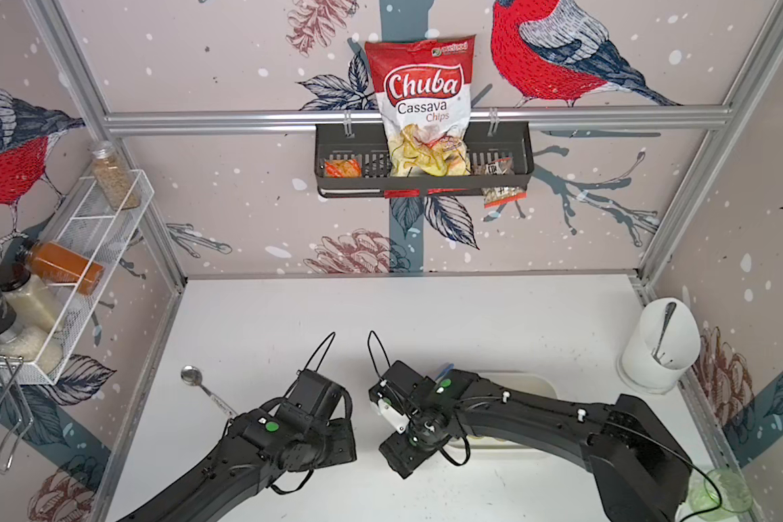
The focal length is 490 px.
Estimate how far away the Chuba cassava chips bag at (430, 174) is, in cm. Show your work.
Endpoints: (390, 177), (470, 172)
True span ≈ 14.5 cm
Apparent span = √((470 - 390)² + (177 - 172)²) = 80 px
Depth = focal length × true span / apparent span = 490 × 14.5 / 80 = 88.8 cm
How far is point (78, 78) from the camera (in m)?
0.859
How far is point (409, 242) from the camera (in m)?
1.215
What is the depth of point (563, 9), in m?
0.833
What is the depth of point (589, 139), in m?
1.017
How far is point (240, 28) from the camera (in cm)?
84.3
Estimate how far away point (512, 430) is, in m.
0.575
